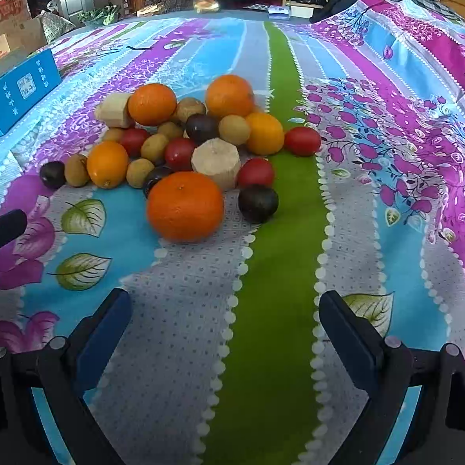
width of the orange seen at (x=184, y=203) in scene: 0.045 metres
